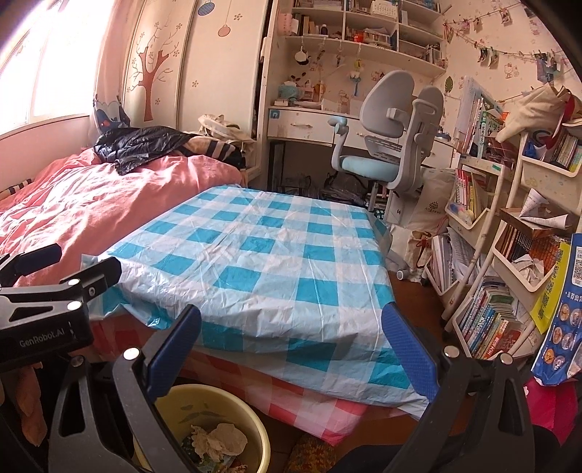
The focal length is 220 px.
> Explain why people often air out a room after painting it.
Fresh air clears away paint fumes and helps the paint dry.
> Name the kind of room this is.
It looks like a bedroom with a study area.
> Order point (136, 246) and the bin at pixel (233, 404) by distance to the camera: which is closest?
the bin at pixel (233, 404)
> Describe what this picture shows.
A black gripper reaches into a cluttered room where a blue and white checked cloth is spread out beside a pink-covered bed, with a desk, chair and bookshelves behind it.
> Could you estimate how far point (145, 135) is from the camera? A rough figure will do.
0.92 m
> For this image, determine the depth of point (309, 124). A rough figure will do.
1.20 m
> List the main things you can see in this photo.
There is a bed with pink bedding, a blue and white checked cloth, a desk chair, shelves of books, a desk with a hutch, a curtain and a bin with crumpled items.
> how far away is point (358, 88) from the camera in this shot
A rough figure will do.
1.41 m
